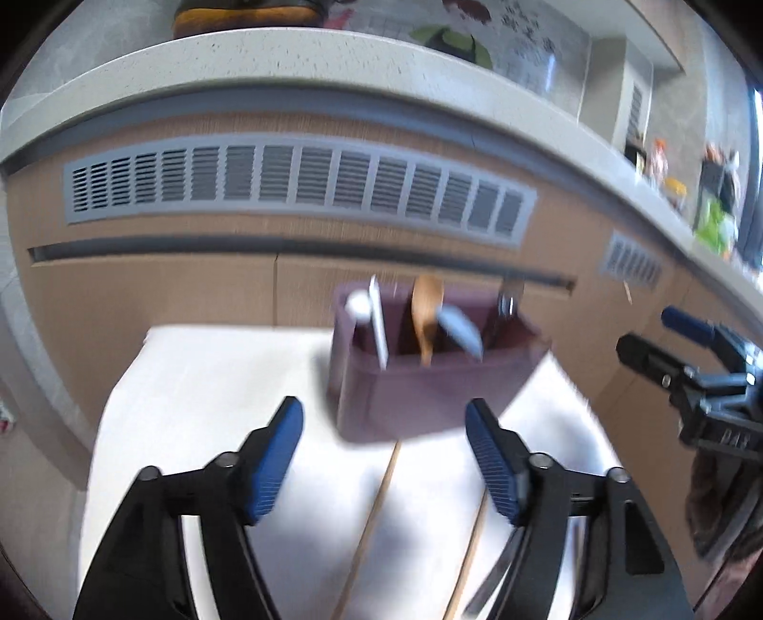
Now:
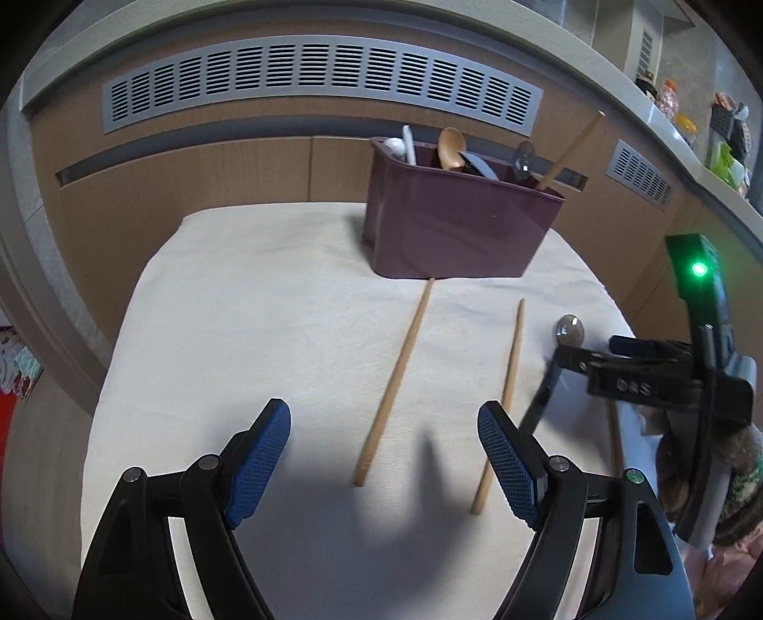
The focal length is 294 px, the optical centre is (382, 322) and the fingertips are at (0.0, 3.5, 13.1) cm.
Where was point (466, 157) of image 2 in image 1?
[442, 315]
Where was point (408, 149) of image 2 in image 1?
[374, 313]
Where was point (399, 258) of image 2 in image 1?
[366, 423]
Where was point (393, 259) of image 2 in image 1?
[358, 426]
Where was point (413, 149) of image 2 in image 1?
[380, 312]
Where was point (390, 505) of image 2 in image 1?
out of view
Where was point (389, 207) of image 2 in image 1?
[354, 376]
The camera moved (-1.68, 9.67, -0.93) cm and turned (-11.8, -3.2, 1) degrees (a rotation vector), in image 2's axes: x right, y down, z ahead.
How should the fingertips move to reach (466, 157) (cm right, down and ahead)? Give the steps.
In image 1: (442, 315)
Lens distortion: too large to triangulate
Depth by eye ≈ 21.8 cm
Right of the camera ≈ 7.3 cm
Down from the camera ≈ -14.3 cm
From the fingertips = (right, down, depth) - fingertips = (7.3, -14.3, 21.8) - (0.0, 3.5, 13.1) = (7.3, -17.8, 8.7) cm
If I closed now, would that point be between the fingertips? no
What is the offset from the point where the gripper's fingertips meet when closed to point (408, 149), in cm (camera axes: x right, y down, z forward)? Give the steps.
In image 1: (374, 313)
Lens distortion: too large to triangulate
Depth by eye ≈ 22.1 cm
Right of the camera ≈ 2.2 cm
Down from the camera ≈ -14.9 cm
From the fingertips = (right, down, depth) - fingertips = (2.2, -14.9, 22.1) - (0.0, 3.5, 13.1) = (2.2, -18.4, 9.0) cm
If I closed now, would that point be between the fingertips? no
